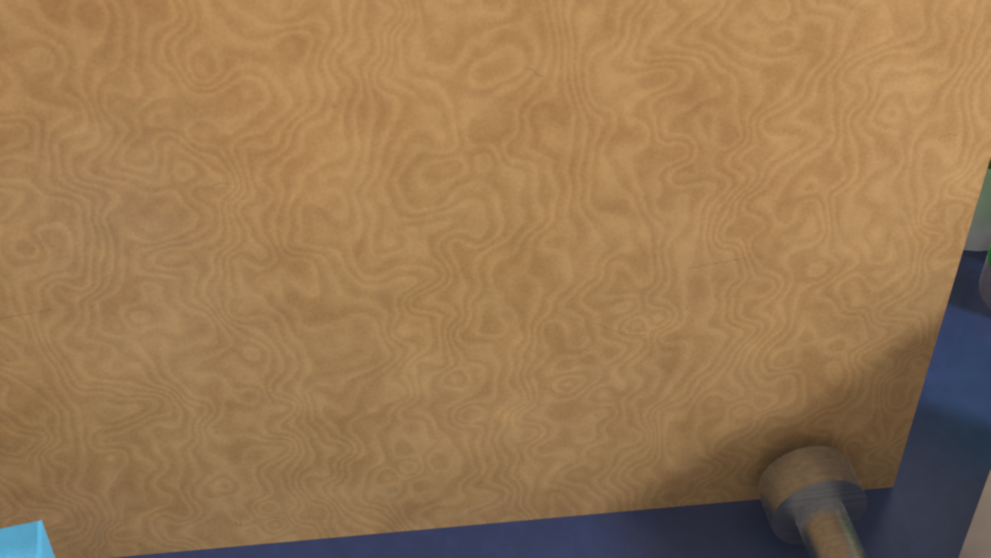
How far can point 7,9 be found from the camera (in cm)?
28.3

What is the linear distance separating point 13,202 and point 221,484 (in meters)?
0.114

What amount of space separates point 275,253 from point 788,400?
0.163 meters

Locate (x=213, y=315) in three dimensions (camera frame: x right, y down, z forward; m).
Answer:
(-0.076, 0.010, 0.345)

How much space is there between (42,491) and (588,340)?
0.550ft

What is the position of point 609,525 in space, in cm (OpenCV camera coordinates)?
(3.6, 7.9, 41.3)

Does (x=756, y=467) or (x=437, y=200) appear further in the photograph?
(x=756, y=467)

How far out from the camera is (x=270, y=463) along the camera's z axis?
1.262 ft

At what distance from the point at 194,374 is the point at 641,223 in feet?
0.428

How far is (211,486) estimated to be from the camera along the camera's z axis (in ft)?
1.274

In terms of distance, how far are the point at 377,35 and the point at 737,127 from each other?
9.4cm

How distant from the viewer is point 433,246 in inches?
13.32

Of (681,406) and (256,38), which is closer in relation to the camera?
(256,38)

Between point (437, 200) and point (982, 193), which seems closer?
point (437, 200)

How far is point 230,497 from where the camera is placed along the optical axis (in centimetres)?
39.2

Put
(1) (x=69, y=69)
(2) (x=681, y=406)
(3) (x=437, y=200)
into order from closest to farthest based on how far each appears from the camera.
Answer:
(1) (x=69, y=69), (3) (x=437, y=200), (2) (x=681, y=406)

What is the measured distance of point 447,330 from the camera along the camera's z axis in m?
0.358

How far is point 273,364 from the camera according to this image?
1.178 feet

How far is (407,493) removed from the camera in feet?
1.313

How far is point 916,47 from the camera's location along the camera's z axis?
0.315m

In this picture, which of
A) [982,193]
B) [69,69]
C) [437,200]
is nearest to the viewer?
[69,69]

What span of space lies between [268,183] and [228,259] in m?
0.027

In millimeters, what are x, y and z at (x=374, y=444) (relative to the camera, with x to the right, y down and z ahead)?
(-36, 49, 384)
